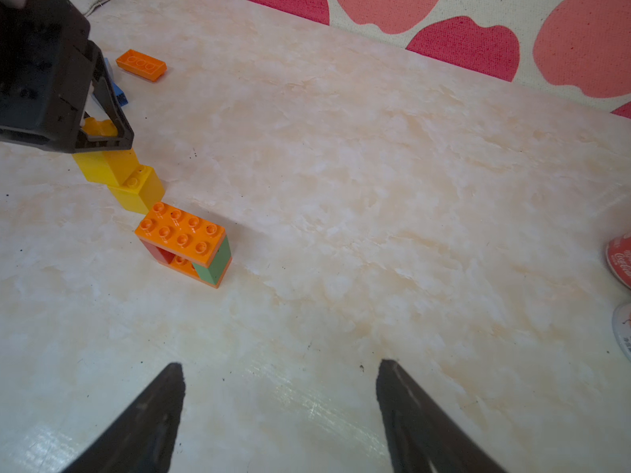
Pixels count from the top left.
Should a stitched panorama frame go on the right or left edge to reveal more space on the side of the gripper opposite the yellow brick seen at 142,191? Right
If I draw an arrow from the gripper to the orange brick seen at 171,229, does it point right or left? Left
